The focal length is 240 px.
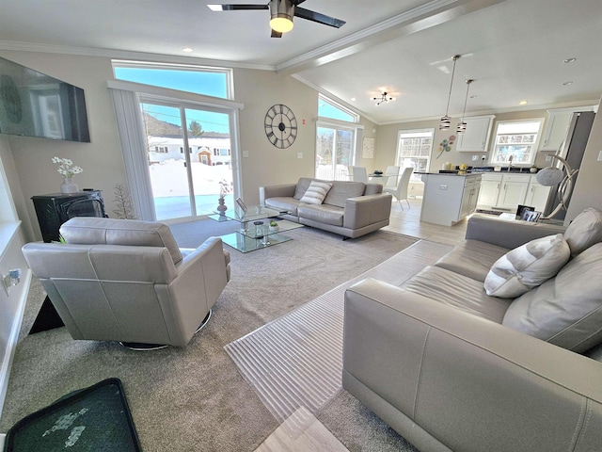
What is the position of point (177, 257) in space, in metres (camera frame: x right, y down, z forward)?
(-0.72, 0.18, 1.41)

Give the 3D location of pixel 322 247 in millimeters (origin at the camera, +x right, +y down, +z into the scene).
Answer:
(275, 275, 3154)

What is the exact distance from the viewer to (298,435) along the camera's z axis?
1.00 metres

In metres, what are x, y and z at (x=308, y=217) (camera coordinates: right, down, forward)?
(0.12, -0.12, 3.70)

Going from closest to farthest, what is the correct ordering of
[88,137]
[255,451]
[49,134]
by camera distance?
1. [255,451]
2. [49,134]
3. [88,137]

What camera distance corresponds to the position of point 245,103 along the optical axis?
186 inches

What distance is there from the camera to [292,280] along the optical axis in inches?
90.4

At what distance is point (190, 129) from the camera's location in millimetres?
4250

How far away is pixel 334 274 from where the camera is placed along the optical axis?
95.5 inches

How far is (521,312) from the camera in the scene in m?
0.96

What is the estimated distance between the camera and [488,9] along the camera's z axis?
284cm

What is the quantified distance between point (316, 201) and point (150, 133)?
2.89m

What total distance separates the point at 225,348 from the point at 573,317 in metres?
1.56

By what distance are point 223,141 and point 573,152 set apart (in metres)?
5.32

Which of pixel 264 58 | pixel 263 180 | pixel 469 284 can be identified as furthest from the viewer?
pixel 263 180

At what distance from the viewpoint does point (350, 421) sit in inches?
41.9

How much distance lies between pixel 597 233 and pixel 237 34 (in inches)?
161

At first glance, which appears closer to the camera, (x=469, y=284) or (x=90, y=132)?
(x=469, y=284)

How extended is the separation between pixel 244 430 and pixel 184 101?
4.52m

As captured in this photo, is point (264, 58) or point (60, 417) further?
point (264, 58)

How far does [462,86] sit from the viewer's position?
191 inches

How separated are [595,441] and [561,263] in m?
0.81

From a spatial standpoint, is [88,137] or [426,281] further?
[88,137]
